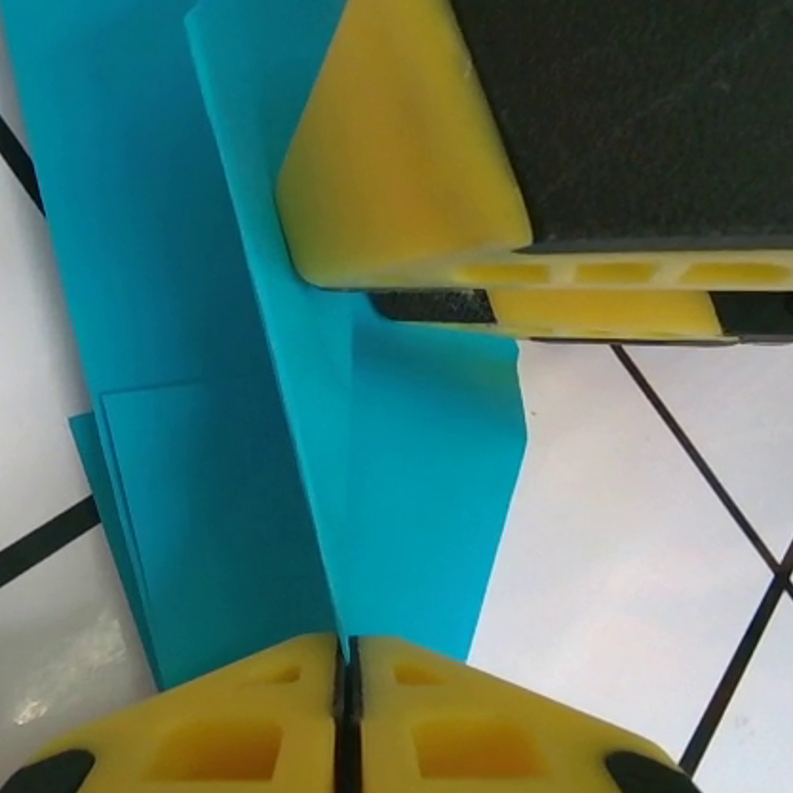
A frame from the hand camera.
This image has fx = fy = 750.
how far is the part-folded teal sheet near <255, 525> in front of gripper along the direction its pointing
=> 2.1 centimeters or so.
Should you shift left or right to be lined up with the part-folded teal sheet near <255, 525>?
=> Left.
